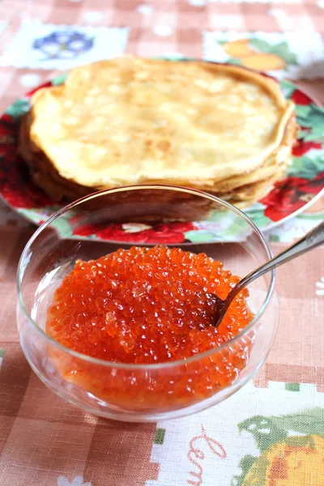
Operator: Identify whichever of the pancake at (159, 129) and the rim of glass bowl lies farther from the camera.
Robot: pancake
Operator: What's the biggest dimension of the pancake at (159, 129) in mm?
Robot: 179
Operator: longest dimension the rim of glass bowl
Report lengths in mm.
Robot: 112
